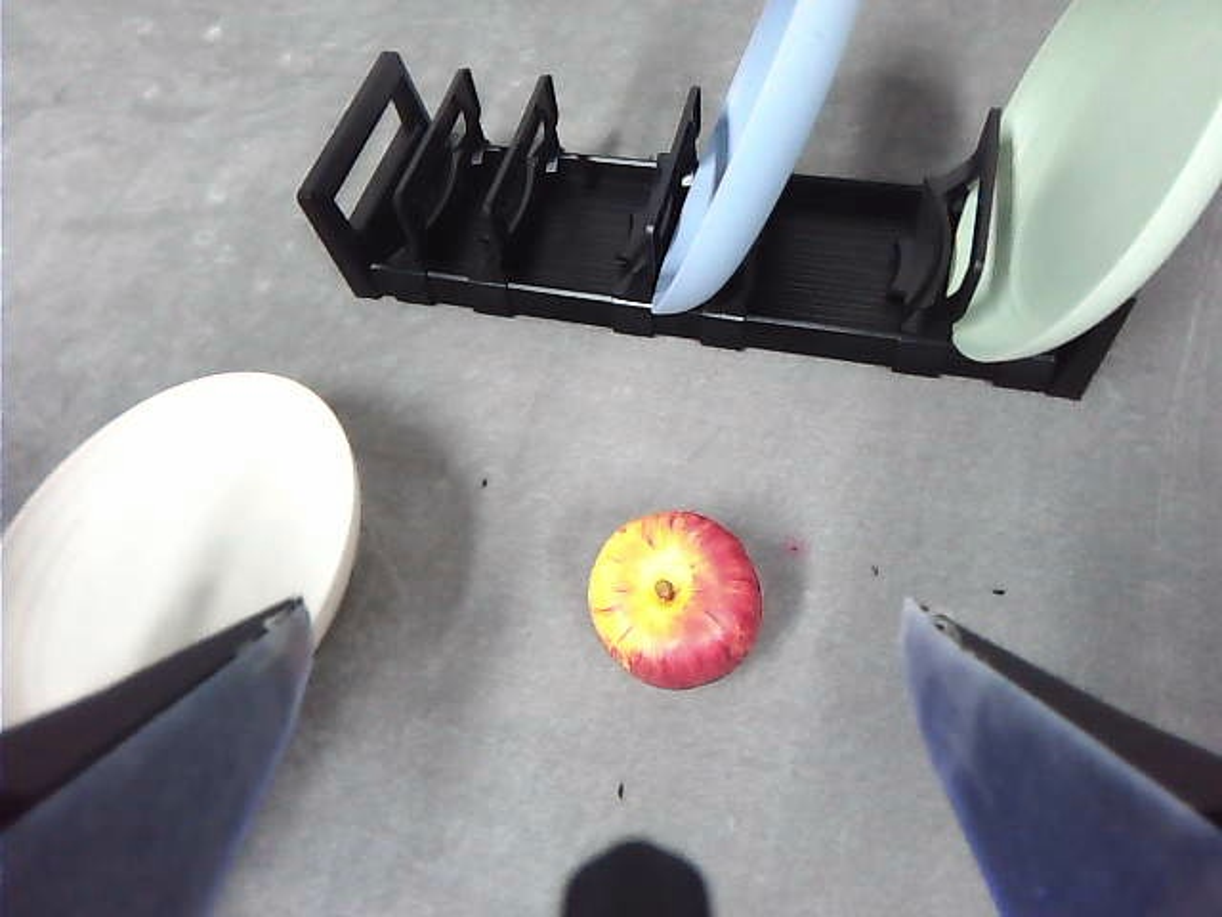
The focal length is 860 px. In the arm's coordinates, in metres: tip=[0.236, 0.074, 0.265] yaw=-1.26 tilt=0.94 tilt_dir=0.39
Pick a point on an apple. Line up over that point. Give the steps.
Apple: pixel (676, 602)
Where the gripper would land: (689, 859)
Error right in the picture ≈ 0.000 m
Error up in the picture ≈ 0.083 m
Picture right, in the arm's axes = (cos(yaw), sin(yaw)) = (cos(-1.26), sin(-1.26)) = (0.306, -0.952)
Picture up, in the arm's axes = (-sin(yaw), cos(yaw)) = (0.952, 0.306)
Move = error right · picture right + error up · picture up = 0.000 · (0.306, -0.952) + 0.083 · (0.952, 0.306) = (0.079, 0.025) m
Goal = tip + move = (0.236, 0.074) + (0.079, 0.025) = (0.315, 0.099) m
Distance to move = √(0.079² + 0.025²) = 0.083 m
Already lined up (within 0.02 m)? 0.083 ≥ 0.02, so no
